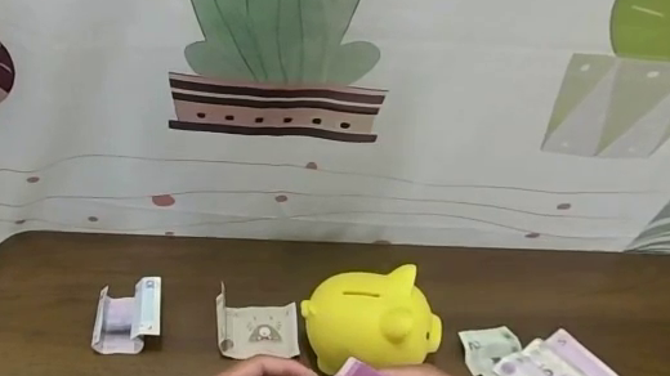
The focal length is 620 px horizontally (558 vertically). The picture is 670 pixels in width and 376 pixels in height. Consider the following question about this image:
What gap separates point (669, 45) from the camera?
514mm

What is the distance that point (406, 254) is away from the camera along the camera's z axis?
728mm

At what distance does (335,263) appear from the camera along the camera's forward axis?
0.707 metres

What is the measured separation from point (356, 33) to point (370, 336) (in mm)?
279

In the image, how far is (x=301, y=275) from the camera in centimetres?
68.0

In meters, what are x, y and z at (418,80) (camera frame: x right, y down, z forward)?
(0.068, -0.100, 0.535)

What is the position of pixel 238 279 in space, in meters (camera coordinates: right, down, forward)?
(-0.104, 0.110, 0.663)

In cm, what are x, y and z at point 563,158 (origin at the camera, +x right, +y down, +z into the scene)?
(20.6, -3.1, 61.8)

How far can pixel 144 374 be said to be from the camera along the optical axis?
0.576 meters

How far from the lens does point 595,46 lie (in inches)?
20.23

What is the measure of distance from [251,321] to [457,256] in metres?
0.248

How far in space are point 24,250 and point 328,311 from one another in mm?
392

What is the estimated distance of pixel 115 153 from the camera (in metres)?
0.587

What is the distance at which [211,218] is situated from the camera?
67.0 cm

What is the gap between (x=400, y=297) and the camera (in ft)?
1.819
